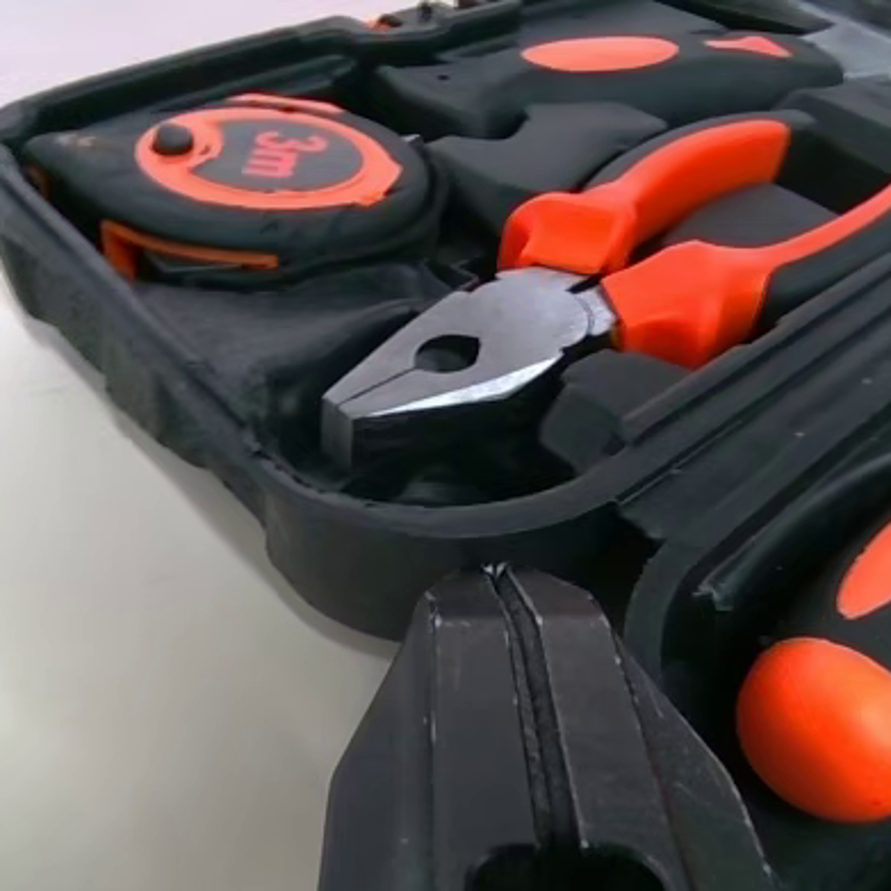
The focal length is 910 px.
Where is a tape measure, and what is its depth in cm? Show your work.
Position in the image: (254, 183)
Opposite edges: (78, 220), (421, 157)
Span in pixels = sqrt((421 - 78)^2 + (220 - 157)^2) = 349 px
Real span: about 5.6 cm
Distance = focal length * real span / span in pixels = 910 * 5.6 / 349 = 14.6 cm
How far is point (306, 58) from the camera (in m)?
0.176
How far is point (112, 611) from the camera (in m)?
0.122
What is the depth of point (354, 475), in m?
0.112
